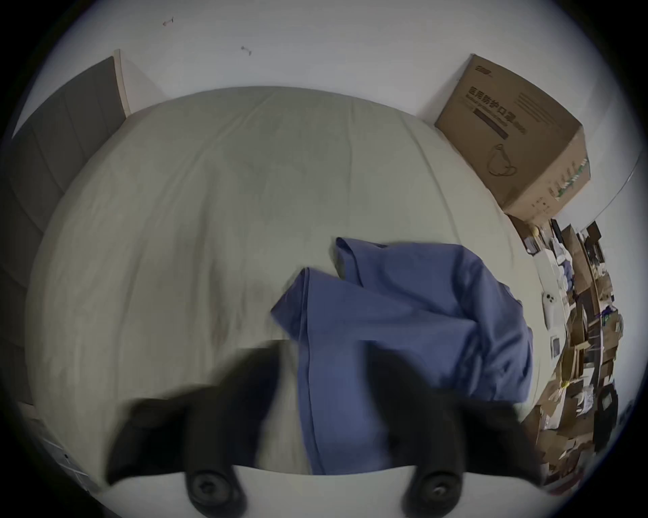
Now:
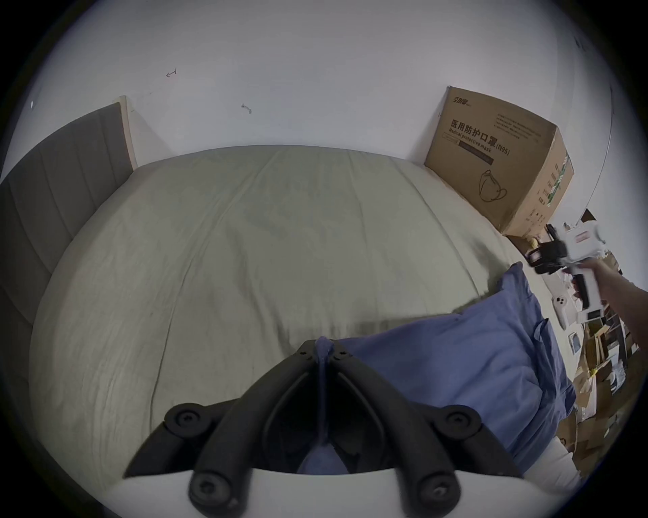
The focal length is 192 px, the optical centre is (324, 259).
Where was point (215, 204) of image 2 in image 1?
[198, 143]
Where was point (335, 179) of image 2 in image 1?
[330, 122]
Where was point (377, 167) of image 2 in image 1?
[381, 117]
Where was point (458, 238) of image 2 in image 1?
[454, 202]
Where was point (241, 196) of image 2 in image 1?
[226, 135]
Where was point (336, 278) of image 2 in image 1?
[307, 219]
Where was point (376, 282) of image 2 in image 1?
[351, 229]
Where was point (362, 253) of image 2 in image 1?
[342, 197]
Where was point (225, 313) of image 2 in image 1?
[189, 249]
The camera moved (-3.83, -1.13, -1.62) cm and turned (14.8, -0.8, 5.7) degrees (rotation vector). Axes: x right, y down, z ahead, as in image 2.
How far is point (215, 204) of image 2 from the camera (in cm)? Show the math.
Same point in image 1: (198, 143)
Lens distortion: too large to triangulate
Estimated depth ≈ 36.0 cm
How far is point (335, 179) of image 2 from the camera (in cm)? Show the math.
Same point in image 1: (330, 122)
Lens distortion: too large to triangulate
Estimated depth ≈ 50.7 cm
